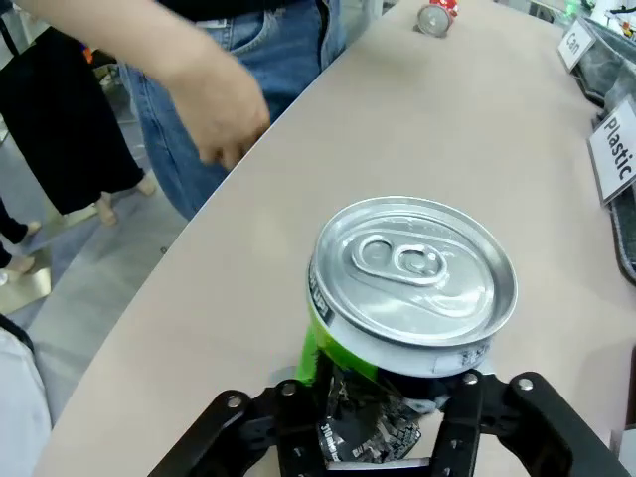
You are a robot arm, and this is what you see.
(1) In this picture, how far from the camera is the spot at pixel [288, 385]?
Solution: ~4 in
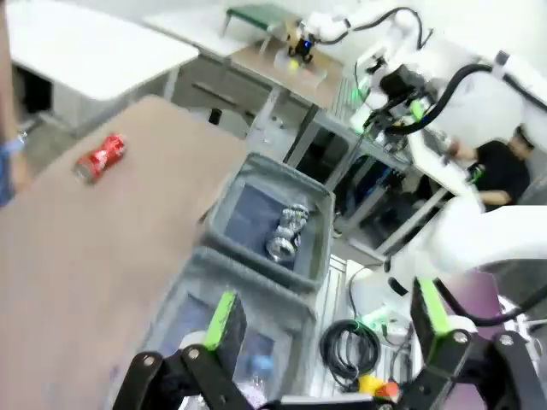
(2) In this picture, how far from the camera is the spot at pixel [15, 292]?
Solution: ~13 in
